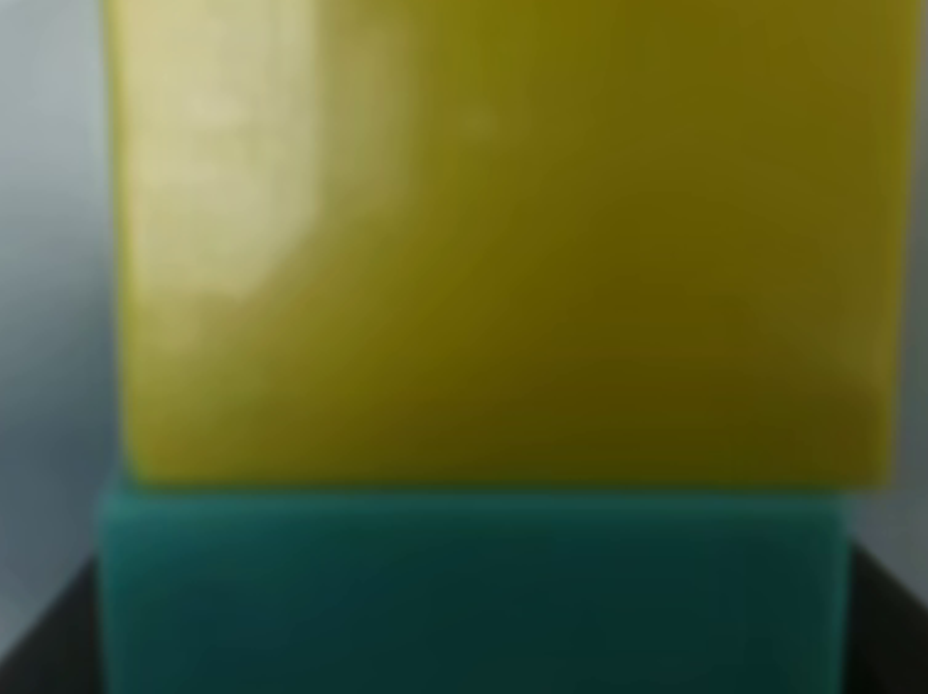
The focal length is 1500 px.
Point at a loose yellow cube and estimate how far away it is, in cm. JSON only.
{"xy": [508, 89], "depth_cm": 8.6}
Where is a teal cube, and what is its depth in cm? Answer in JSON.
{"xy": [466, 631], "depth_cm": 9.3}
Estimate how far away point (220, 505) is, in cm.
9.2
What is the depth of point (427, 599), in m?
0.092
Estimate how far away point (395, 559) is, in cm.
9.2
